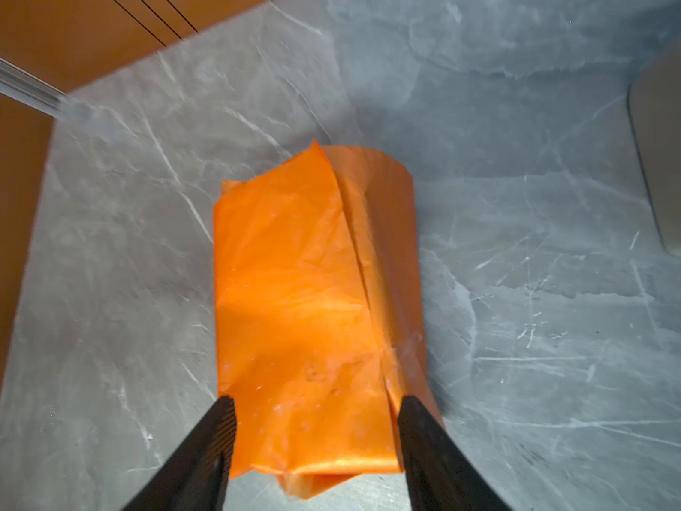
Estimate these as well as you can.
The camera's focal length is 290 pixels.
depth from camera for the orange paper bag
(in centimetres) 17.6 cm
